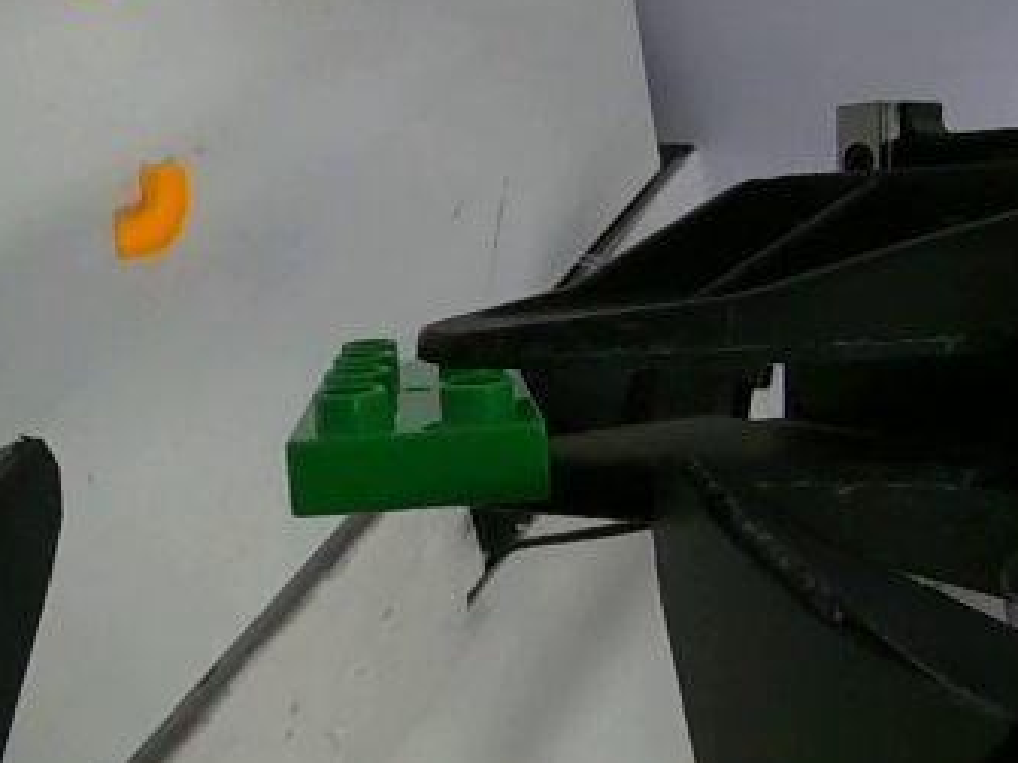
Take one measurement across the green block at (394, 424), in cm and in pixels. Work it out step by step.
Physical size ≈ 3.0 cm
Opposite edges: (296, 431), (541, 416)
Size in the image = sqrt((541 - 296)^2 + (431 - 416)^2) = 245 px
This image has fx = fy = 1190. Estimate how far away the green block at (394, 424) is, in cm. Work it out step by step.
Distance from the camera = focal length * physical size / size in the image = 1190 * 3.0 / 245 = 14.6 cm
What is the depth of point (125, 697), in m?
0.459
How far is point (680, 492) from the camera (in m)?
0.139
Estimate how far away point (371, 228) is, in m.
0.574
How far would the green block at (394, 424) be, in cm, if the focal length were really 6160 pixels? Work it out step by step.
Distance from the camera = focal length * physical size / size in the image = 6160 * 3.0 / 245 = 75.4 cm
